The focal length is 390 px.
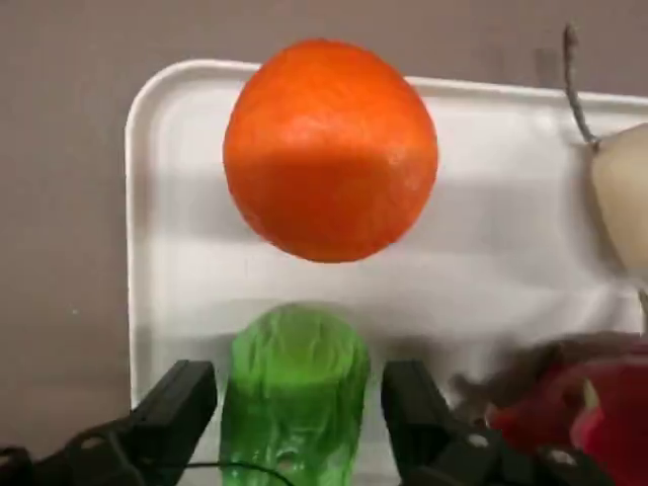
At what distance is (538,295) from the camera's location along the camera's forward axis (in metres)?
0.194

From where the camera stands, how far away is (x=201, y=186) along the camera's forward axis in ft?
0.591

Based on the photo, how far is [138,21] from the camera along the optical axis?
16.8 centimetres

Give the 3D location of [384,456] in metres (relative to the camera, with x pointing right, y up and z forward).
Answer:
(0.031, -0.112, 0.208)

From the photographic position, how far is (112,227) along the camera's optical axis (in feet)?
0.603

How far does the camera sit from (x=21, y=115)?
17.4 centimetres

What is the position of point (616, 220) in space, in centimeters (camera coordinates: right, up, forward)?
(12.2, 1.1, 16.4)

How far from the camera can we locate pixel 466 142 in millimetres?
179

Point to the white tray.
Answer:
(176,254)

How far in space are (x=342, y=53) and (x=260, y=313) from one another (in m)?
0.125

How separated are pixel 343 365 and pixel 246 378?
0.120ft

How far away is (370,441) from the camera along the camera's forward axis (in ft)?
0.677

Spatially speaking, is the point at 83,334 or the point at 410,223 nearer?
the point at 410,223

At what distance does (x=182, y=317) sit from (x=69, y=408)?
8.0cm

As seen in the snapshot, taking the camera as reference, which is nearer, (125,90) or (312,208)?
(312,208)

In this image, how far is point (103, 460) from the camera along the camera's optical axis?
8.5 centimetres

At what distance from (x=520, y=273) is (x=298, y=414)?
0.417 feet
